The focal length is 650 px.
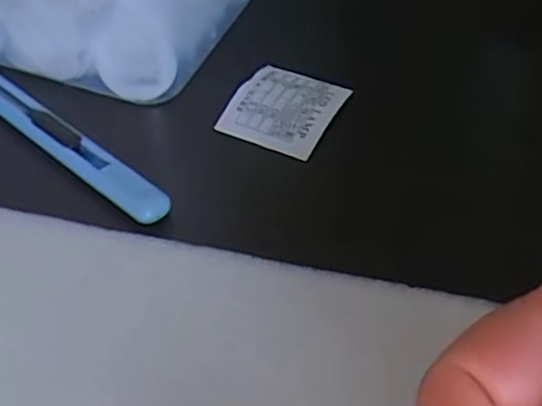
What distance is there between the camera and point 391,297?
0.678 feet

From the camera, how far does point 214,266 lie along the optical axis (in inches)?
8.39

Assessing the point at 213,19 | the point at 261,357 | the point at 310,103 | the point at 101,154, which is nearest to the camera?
the point at 261,357

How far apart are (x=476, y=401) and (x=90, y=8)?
0.204 meters

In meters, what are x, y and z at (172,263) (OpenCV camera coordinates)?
(-0.032, 0.020, 0.213)

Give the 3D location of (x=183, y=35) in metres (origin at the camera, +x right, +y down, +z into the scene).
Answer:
(-0.037, -0.072, 0.279)

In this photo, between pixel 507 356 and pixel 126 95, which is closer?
pixel 507 356

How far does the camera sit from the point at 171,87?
285mm

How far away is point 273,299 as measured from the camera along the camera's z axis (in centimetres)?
20.7

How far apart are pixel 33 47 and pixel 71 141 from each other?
0.056m

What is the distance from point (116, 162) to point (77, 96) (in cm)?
6.2

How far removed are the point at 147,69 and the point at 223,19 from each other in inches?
2.41

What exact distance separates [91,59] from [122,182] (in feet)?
0.221

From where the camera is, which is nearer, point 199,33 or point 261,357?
point 261,357

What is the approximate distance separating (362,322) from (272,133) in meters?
0.100

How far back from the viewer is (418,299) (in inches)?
8.09

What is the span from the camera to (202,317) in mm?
200

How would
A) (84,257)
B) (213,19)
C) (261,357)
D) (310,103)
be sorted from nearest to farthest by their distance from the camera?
(261,357) → (84,257) → (310,103) → (213,19)

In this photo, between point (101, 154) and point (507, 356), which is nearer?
point (507, 356)

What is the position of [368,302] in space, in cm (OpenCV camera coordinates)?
(3.1, 3.2, 20.7)

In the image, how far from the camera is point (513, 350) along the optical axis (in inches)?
5.31

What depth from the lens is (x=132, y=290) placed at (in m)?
0.204

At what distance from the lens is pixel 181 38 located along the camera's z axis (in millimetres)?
277
